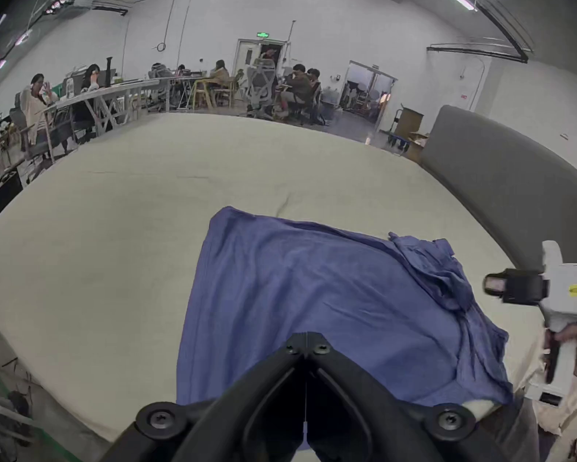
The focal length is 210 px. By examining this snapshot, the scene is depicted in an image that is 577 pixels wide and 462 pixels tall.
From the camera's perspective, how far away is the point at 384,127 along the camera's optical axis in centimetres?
640.4

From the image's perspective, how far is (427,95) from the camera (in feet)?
17.56

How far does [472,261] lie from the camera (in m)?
0.46

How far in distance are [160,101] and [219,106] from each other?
1.46m

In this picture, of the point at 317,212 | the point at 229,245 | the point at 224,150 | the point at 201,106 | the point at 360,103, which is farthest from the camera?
the point at 360,103

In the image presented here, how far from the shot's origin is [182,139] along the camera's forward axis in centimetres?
75.0

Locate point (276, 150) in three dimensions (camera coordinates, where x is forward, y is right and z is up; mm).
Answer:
(779, -50, 314)

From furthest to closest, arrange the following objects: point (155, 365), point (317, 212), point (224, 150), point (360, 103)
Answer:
point (360, 103) > point (224, 150) > point (317, 212) > point (155, 365)

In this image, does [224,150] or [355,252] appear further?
[224,150]

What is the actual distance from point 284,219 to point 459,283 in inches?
14.79

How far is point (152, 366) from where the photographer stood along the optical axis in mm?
178

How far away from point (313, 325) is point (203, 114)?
56.35 inches

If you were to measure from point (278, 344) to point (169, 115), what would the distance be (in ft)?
4.93

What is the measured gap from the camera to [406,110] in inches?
168.69

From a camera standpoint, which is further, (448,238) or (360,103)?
(360,103)

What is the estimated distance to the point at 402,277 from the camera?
35.5 cm

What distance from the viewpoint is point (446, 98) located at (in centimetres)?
522.9

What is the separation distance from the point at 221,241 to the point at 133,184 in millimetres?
344

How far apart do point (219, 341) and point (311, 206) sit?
362 millimetres

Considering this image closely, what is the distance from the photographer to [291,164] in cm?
68.6

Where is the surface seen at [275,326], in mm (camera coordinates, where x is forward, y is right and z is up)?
(249, -18, -122)

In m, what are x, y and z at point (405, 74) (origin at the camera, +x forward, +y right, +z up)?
(5.021, 3.788, 5.390)

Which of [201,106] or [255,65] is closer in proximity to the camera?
[255,65]
